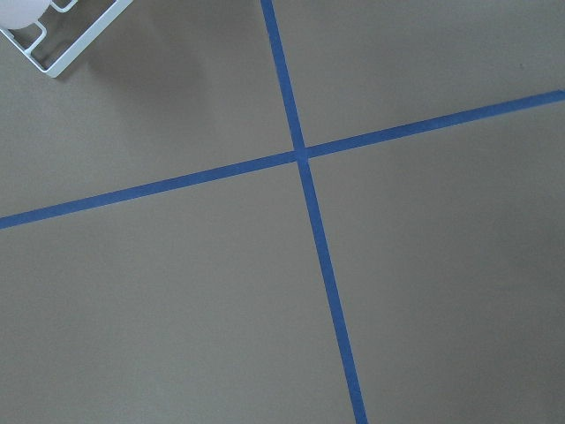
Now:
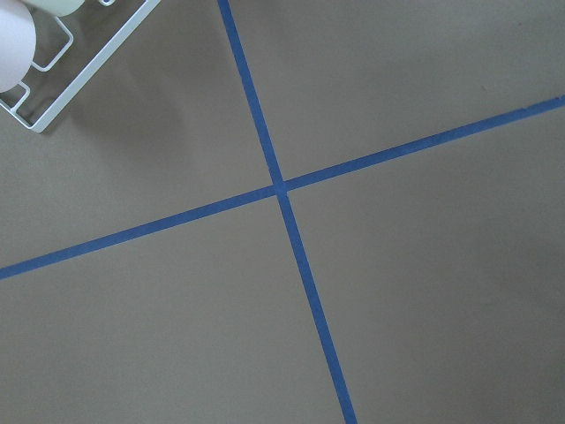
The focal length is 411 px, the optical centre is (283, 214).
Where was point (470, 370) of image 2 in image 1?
[479, 353]
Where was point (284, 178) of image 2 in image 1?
[306, 145]
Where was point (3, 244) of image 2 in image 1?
[11, 191]
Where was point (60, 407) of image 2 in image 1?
[63, 360]
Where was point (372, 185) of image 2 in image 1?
[396, 158]
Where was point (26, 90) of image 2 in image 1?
[43, 31]
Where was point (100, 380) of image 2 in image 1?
[104, 336]
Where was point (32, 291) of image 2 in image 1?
[39, 242]
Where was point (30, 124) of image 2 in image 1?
[44, 67]
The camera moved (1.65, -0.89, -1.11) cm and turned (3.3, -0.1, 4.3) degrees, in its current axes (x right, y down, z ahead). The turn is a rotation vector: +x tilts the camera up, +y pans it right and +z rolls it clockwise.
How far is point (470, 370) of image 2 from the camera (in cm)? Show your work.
Match in image 1: (479, 353)
Lens distortion: small
Corrected for the turn = (479, 353) rotated by (-3.3, 0.1, -4.3) degrees = (495, 364)
Shift in x = 495 - 470 = 25 px
Pixels from centre = 495 - 283 = 212 px
Depth = (focal length * move right - pixels from centre * move ahead) / shift = (411 * 1.65 - 212 * (-1.11)) / 25 = (678.15 - (-235.32)) / 25 = 913.47 / 25 = 36.5 cm
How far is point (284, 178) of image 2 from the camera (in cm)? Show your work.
Match in image 1: (306, 145)
Lens distortion: small
Corrected for the turn = (306, 145) rotated by (-3.3, 0.1, -4.3) degrees = (302, 168)
Shift in x = 302 - 284 = 18 px
Pixels from centre = 302 - 283 = 19 px
Depth = (focal length * move right - pixels from centre * move ahead) / shift = (411 * 1.65 - 19 * (-1.11)) / 18 = (678.15 - (-21.09)) / 18 = 699.24 / 18 = 38.8 cm
